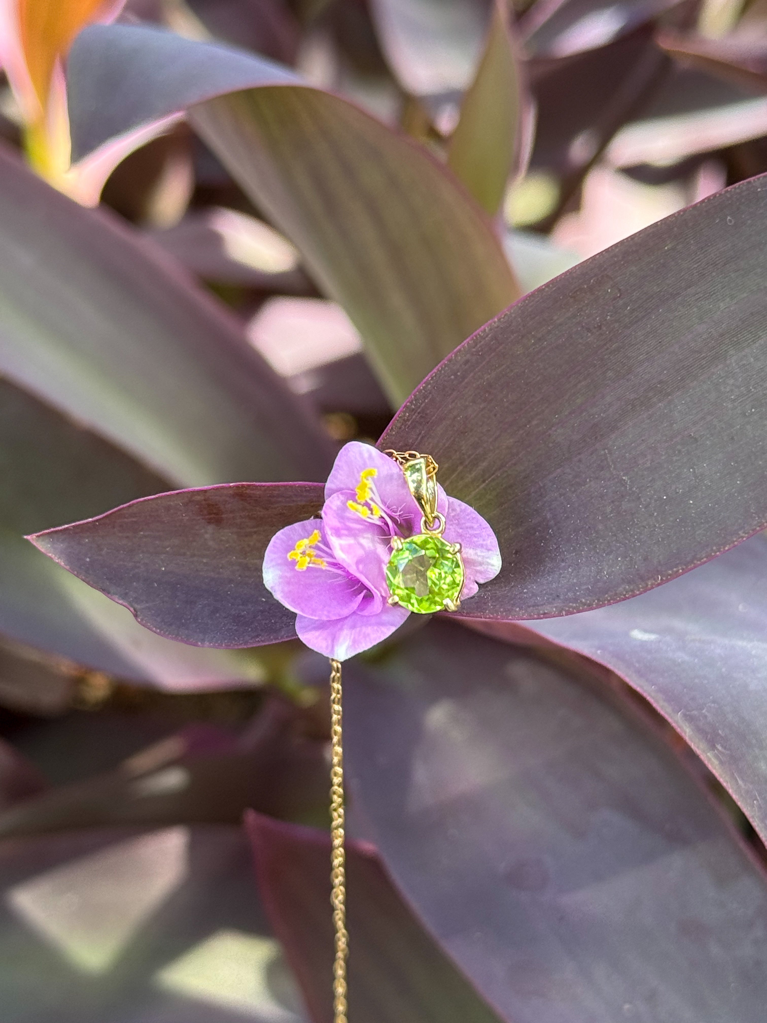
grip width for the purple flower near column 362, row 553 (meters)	0.019
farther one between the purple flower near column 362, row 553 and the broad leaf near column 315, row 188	broad leaf
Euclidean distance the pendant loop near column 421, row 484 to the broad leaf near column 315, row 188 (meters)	0.060
